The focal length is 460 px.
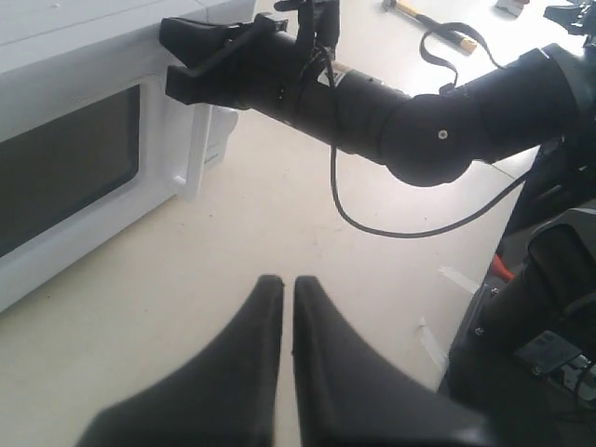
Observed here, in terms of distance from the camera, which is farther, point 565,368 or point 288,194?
point 288,194

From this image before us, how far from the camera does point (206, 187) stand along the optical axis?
628mm

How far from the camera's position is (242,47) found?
0.362 metres

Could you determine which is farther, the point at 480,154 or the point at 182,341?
the point at 182,341

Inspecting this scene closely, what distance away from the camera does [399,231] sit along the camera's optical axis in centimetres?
65.0

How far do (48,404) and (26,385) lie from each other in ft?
0.092

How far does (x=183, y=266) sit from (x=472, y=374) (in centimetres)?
34.4

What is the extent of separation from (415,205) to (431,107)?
38.3 centimetres

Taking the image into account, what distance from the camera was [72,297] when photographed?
476 millimetres

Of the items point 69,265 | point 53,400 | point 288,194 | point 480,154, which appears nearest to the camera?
point 480,154

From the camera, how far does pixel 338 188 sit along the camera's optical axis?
2.249 ft

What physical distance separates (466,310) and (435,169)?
32.0 cm

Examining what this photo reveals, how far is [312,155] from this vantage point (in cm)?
72.8

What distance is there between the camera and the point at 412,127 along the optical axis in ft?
1.088

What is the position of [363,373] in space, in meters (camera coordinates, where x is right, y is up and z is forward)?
(0.010, -0.025, 0.067)

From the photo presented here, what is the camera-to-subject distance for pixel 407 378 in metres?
0.067

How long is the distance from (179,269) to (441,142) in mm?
333

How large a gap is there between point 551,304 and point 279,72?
0.353 m

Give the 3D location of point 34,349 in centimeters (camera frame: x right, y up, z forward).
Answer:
(-24.4, -13.7, 43.2)

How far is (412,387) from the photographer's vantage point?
0.063 metres

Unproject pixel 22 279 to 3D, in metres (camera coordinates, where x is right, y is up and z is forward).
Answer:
(-0.243, -0.068, 0.412)

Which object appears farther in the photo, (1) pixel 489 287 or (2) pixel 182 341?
(1) pixel 489 287

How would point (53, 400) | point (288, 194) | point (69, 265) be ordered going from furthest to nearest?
point (288, 194) → point (69, 265) → point (53, 400)
